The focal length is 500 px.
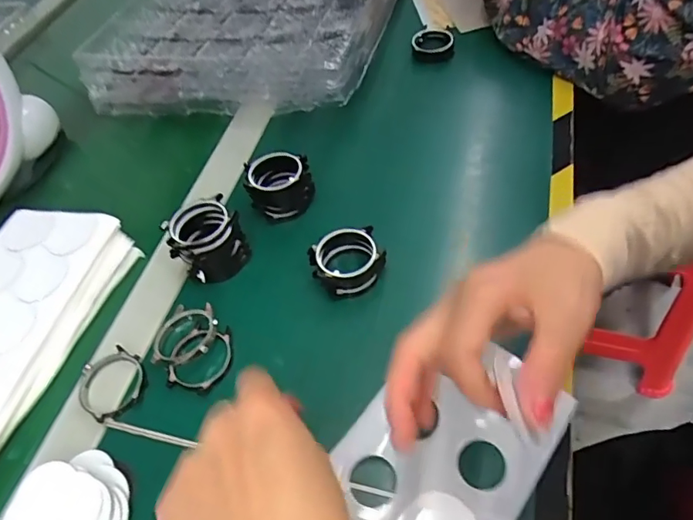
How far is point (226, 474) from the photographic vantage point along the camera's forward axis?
0.20 meters

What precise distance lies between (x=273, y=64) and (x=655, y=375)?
0.96 m

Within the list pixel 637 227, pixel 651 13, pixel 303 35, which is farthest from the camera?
pixel 303 35

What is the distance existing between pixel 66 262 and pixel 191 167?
0.792 ft

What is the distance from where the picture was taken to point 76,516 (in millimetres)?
303

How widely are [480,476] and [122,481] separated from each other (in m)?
0.22

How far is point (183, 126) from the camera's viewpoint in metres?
0.58

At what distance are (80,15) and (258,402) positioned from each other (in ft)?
3.03

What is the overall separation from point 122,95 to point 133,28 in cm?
9.6

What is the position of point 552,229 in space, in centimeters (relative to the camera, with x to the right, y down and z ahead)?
(10.9, -1.6, 26.5)

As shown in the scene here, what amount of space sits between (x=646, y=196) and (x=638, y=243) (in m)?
0.03

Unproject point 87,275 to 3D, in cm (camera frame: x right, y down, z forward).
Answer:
(-21.9, 1.3, 42.4)

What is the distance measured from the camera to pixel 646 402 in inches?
41.27

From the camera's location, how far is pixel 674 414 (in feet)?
3.38

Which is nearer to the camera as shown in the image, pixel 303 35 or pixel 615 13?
pixel 615 13

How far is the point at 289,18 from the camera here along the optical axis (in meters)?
0.58

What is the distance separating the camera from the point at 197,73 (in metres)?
0.51

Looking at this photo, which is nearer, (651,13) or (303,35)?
(651,13)

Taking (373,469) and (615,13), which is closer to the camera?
(373,469)

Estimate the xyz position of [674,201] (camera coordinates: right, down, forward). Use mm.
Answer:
(186, -33, 284)

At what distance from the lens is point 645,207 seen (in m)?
0.28

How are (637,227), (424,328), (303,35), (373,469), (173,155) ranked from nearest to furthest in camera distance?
1. (424,328)
2. (637,227)
3. (373,469)
4. (303,35)
5. (173,155)

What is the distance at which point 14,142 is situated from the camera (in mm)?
521
